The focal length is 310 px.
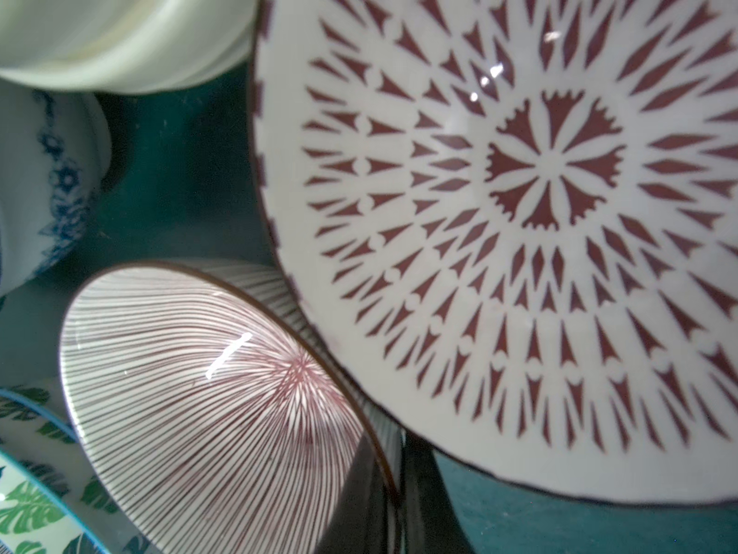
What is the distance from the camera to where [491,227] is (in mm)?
87

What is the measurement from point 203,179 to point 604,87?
144 mm

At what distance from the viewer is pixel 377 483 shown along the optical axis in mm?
71

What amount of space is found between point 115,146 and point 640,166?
20.0 centimetres

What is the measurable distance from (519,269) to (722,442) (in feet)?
0.161

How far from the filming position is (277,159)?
6.4cm

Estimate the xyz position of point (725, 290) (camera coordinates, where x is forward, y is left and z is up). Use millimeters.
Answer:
(62, -75, -3)

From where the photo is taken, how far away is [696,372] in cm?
6.2

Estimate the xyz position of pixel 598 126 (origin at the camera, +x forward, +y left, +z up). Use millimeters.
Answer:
(74, -57, 35)

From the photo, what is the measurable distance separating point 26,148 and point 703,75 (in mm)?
178

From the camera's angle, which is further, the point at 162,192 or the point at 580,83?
the point at 162,192

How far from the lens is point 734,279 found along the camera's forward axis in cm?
6.1

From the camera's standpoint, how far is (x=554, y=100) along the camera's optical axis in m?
0.075

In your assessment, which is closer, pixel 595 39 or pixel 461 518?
pixel 595 39

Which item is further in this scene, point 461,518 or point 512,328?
point 461,518

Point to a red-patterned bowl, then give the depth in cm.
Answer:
(557, 239), 8.3 cm

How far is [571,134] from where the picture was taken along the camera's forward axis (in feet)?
0.250

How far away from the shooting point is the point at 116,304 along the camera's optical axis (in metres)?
0.103
